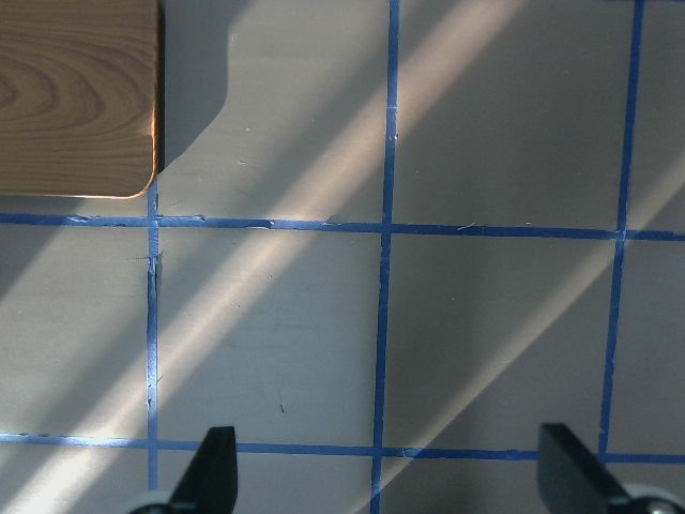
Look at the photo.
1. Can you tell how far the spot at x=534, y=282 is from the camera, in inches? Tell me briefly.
Measured from the camera, the spot at x=534, y=282 is 20.2 inches away.
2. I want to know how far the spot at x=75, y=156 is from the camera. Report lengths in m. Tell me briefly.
Looking through the camera, the spot at x=75, y=156 is about 0.497 meters away.
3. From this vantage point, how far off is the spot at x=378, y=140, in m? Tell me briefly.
The spot at x=378, y=140 is at a depth of 0.501 meters.
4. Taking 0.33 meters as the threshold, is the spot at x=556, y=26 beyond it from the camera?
yes
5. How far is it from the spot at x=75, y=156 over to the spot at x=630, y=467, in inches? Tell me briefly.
A string stretched from the spot at x=75, y=156 to the spot at x=630, y=467 would measure 26.1 inches.
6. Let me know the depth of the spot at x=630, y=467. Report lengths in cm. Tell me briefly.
The range from the camera to the spot at x=630, y=467 is 52.8 centimeters.
